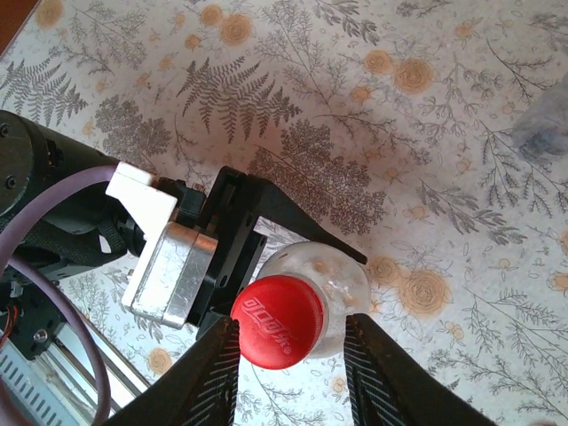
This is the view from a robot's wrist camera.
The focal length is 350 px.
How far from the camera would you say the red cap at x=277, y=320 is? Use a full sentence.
Along the camera's viewing axis, the red cap at x=277, y=320 is 110 mm out.
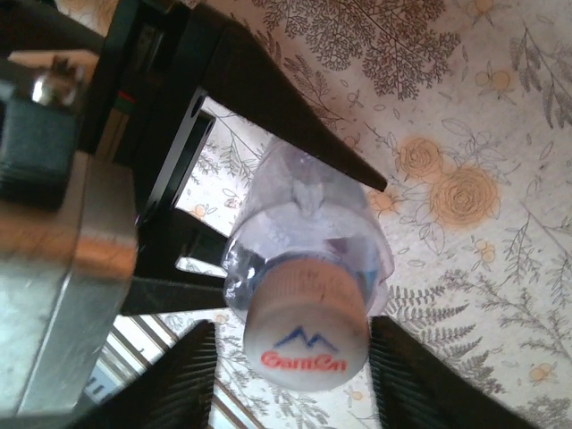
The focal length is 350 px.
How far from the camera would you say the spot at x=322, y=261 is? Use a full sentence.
Along the camera's viewing axis, the spot at x=322, y=261 is 97 mm out.
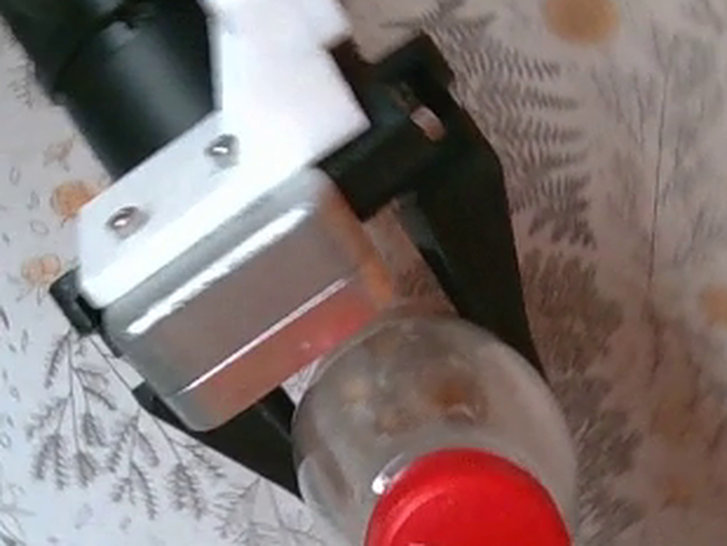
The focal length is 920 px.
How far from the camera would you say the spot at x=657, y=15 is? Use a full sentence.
Along the camera's viewing axis, the spot at x=657, y=15 is 500 mm out.
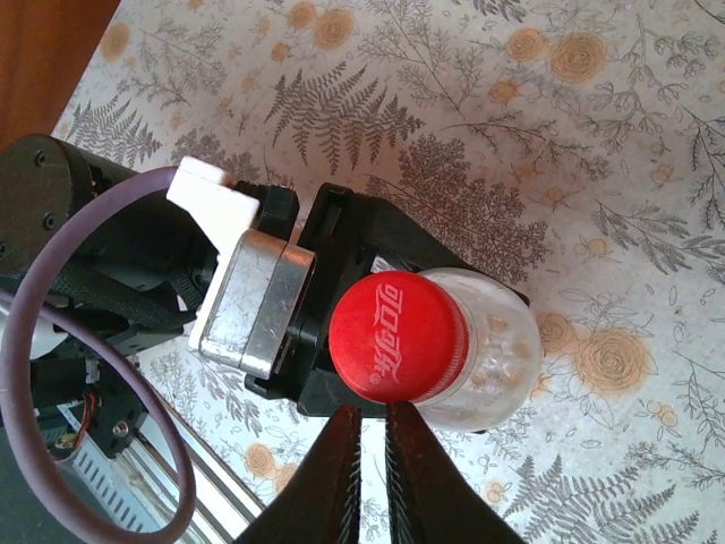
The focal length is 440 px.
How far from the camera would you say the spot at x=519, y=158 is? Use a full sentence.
Along the camera's viewing axis, the spot at x=519, y=158 is 331 mm out.
